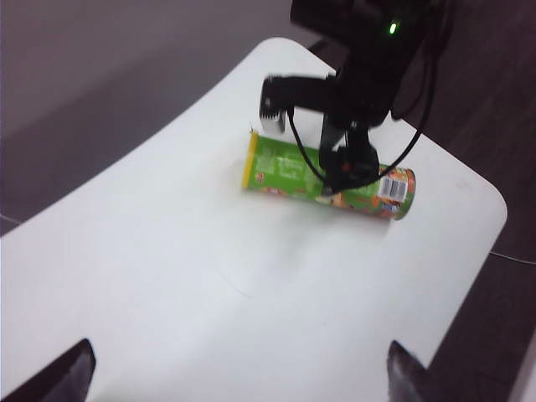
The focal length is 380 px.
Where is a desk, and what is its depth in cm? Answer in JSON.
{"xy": [168, 277], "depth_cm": 42.7}
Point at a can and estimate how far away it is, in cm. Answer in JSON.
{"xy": [293, 167], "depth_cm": 44.7}
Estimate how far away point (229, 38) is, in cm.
109.6
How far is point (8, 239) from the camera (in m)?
0.419
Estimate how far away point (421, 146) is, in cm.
58.5
